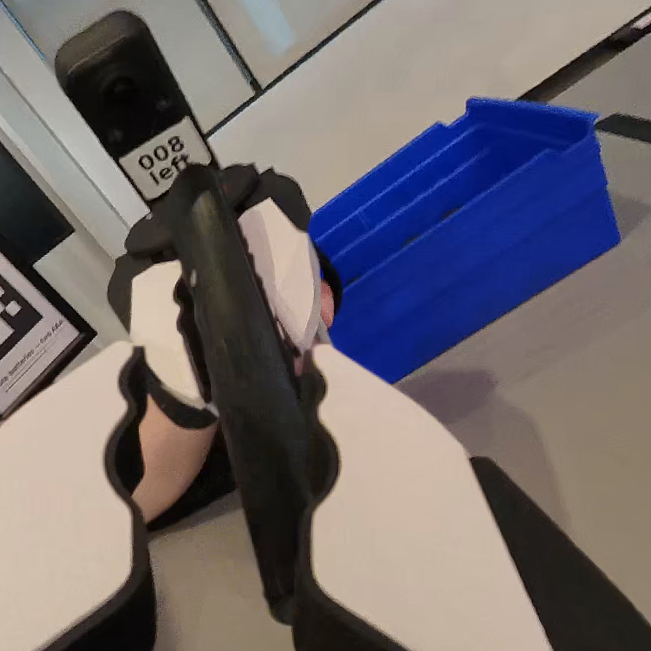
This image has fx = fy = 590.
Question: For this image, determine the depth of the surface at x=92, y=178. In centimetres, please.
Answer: Estimated at 279.4 centimetres.

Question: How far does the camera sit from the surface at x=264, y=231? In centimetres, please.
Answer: 24.1 centimetres from the camera.

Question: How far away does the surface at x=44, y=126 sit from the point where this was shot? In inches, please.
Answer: Close to 104.3 inches.

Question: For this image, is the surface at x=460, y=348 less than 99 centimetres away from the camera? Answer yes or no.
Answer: yes

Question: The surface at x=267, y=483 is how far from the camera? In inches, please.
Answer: Looks like 6.2 inches.

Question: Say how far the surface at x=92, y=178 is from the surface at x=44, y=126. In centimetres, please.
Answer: Around 30.7 centimetres.

